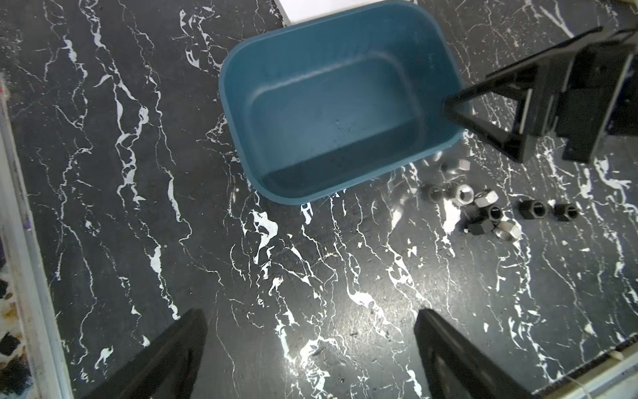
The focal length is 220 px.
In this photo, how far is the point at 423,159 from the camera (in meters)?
0.293

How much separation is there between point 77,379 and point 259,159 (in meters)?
0.286

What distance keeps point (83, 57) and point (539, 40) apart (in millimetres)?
625

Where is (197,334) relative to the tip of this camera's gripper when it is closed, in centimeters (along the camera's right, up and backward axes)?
(-4.4, 0.0, 0.9)

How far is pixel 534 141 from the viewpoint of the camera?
18.1 centimetres

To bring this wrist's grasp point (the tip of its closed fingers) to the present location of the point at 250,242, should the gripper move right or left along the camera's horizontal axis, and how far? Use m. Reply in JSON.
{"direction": "left", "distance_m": 0.073}

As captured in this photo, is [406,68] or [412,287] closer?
[412,287]

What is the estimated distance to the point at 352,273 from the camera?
0.876 feet

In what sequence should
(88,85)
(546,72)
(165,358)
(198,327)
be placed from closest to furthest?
(165,358), (198,327), (546,72), (88,85)

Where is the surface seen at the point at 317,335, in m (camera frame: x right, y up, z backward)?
(0.005, -0.152, -0.255)

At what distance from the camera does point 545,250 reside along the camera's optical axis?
29.2cm

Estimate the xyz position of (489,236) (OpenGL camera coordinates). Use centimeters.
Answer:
(22.9, -5.2, -28.9)

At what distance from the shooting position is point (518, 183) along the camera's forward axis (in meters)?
0.301

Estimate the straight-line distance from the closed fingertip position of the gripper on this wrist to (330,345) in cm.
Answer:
19.6

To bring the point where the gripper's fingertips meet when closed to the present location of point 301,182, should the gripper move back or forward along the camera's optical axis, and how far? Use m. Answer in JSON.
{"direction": "forward", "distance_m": 0.178}

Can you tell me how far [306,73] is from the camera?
29.0cm

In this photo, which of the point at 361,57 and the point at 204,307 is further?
the point at 361,57

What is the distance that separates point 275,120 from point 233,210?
0.377 ft

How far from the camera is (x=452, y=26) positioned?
1.059ft

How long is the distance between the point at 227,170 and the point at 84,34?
0.241 meters

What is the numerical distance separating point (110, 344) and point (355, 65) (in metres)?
0.417

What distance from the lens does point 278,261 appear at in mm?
261

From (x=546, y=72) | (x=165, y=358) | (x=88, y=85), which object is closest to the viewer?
(x=165, y=358)

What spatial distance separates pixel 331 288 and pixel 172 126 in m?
0.264

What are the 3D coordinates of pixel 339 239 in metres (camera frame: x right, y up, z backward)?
(0.033, -0.052, -0.271)

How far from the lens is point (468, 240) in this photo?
0.935 feet

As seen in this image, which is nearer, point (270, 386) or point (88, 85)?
point (270, 386)
